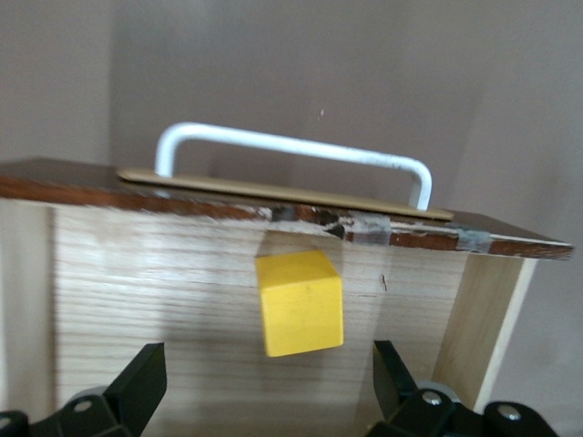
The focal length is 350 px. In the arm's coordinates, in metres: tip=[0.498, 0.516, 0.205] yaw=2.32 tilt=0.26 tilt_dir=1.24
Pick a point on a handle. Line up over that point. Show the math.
Handle: at (291, 149)
Going straight down, the gripper lands at: (265, 306)
Offset right in the image ≈ 0.020 m
Offset up in the image ≈ 0.082 m
Image right, in the arm's axes = (cos(yaw), sin(yaw)) = (cos(2.32), sin(2.32)) = (-0.681, 0.732)
Image up, in the arm's axes = (-sin(yaw), cos(yaw)) = (-0.732, -0.681)
Move = offset right × image right + offset up × image up = 0.020 × (-0.681, 0.732) + 0.082 × (-0.732, -0.681) = (-0.074, -0.041) m
Goal = tip + move = (0.498, 0.516) + (-0.074, -0.041) = (0.424, 0.475) m
Distance to move = √((-0.074)² + (-0.041)²) = 0.085 m
Lined up before the move (within 0.02 m)? 0.085 ≥ 0.02, so no
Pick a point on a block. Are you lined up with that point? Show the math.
Block: at (301, 302)
Going straight down, the gripper lands at: (265, 306)
Offset right in the image ≈ 0.020 m
Offset up in the image ≈ 0.001 m
Image right, in the arm's axes = (cos(yaw), sin(yaw)) = (cos(2.32), sin(2.32)) = (-0.681, 0.732)
Image up, in the arm's axes = (-sin(yaw), cos(yaw)) = (-0.732, -0.681)
Move = offset right × image right + offset up × image up = 0.020 × (-0.681, 0.732) + 0.001 × (-0.732, -0.681) = (-0.014, 0.014) m
Goal = tip + move = (0.498, 0.516) + (-0.014, 0.014) = (0.484, 0.530) m
Distance to move = √((-0.014)² + 0.014²) = 0.01980 m
Lined up (within 0.02 m)? 0.01980 < 0.02, so yes
